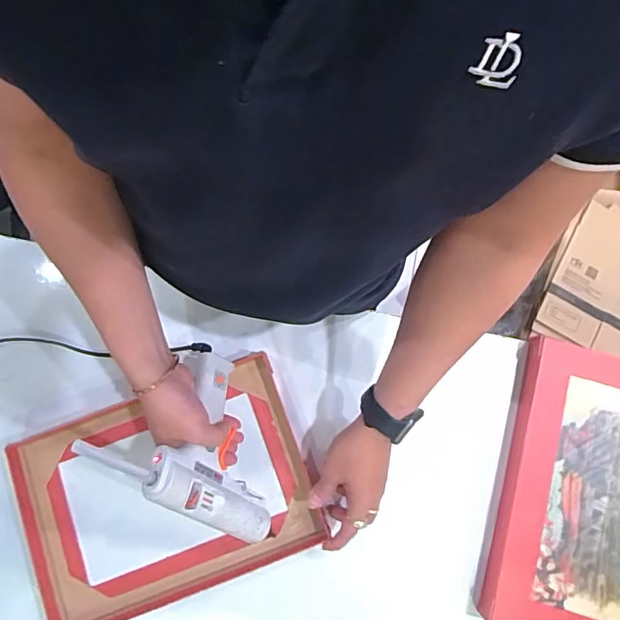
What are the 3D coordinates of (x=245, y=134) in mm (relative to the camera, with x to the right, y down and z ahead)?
(-29, -79, 213)

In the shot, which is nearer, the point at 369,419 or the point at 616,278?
the point at 369,419

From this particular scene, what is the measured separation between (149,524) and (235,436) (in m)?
0.168

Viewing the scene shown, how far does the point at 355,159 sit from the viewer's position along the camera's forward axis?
22.9 cm

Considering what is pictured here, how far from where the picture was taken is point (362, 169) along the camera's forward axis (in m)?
0.235

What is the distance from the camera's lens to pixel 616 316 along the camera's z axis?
105.6 centimetres

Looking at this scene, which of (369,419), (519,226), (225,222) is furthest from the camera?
(369,419)

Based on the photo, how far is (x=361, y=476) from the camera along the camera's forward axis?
1.670ft

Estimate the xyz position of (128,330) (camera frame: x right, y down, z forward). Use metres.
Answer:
(-0.162, 0.018, 0.422)

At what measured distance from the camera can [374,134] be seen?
0.214m

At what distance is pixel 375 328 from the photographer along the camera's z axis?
0.617 metres

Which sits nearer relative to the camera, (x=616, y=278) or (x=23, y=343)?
(x=23, y=343)

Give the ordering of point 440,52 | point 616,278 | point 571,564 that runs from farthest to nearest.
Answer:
point 616,278 > point 571,564 > point 440,52

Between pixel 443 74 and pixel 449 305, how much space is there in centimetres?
25.5

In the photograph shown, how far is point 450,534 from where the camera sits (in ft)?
1.941

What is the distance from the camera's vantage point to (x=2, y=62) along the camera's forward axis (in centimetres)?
21.1

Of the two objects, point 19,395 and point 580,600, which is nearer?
point 580,600

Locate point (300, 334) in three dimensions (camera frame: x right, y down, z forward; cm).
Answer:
(-1.3, 3.1, 61.1)

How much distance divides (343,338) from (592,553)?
355mm

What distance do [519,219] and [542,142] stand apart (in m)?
0.137

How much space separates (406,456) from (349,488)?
5.92 inches

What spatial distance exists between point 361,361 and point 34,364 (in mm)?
417

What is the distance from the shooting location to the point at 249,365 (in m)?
0.603
